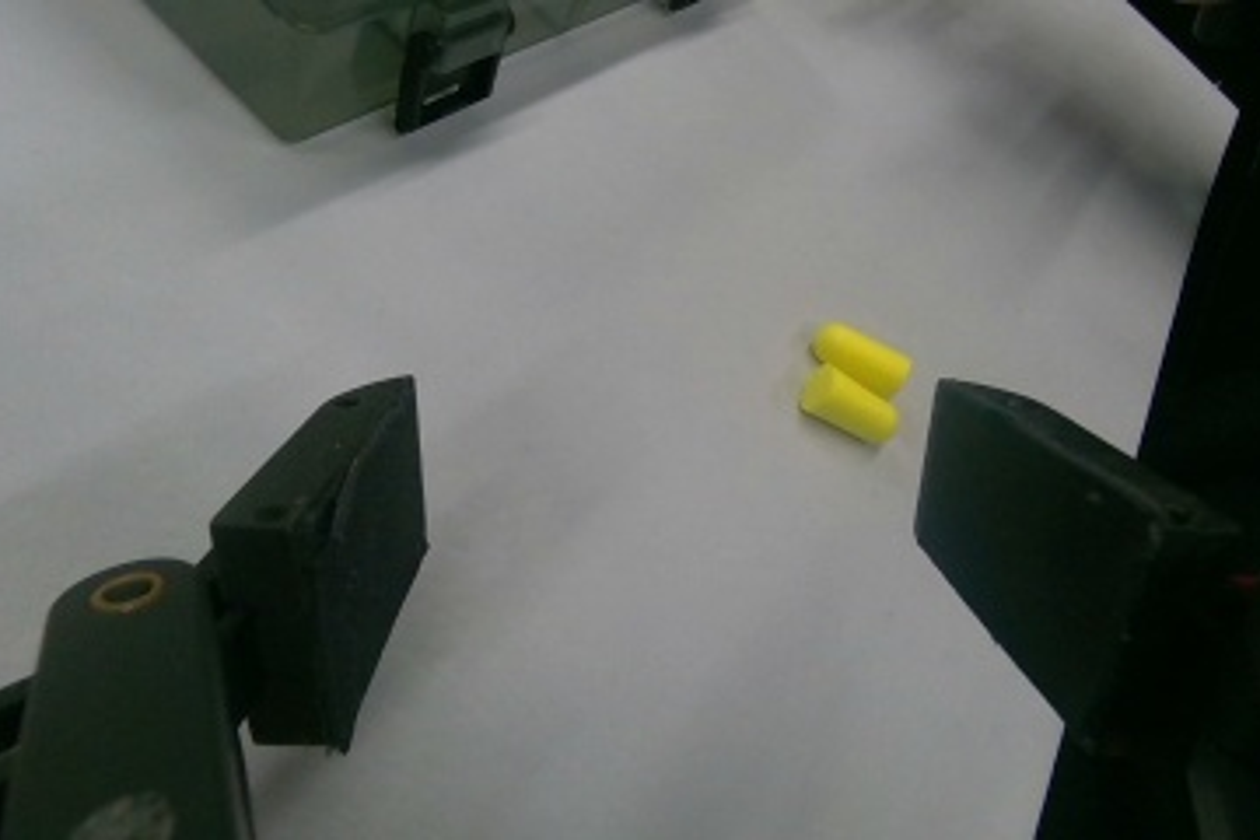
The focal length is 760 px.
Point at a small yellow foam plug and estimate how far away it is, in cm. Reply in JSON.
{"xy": [838, 400], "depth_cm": 18.3}
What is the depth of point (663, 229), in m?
0.20
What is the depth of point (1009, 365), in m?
0.24
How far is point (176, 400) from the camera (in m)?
0.13
